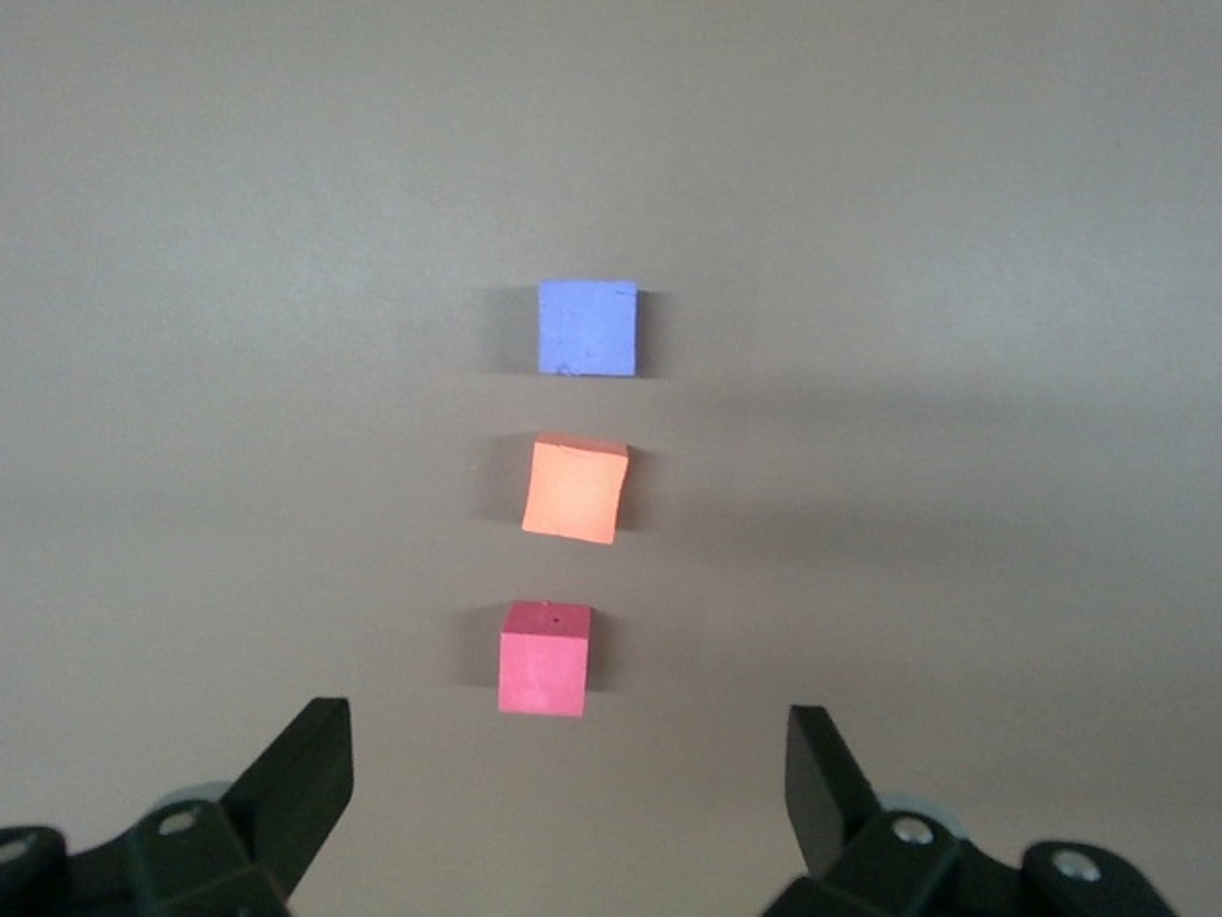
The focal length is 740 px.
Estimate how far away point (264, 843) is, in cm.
11.5
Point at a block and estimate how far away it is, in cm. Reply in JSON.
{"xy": [579, 472], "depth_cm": 49.2}
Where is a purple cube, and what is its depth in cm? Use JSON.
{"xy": [587, 316], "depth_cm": 46.8}
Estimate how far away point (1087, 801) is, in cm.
59.3
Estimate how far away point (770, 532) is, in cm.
55.3
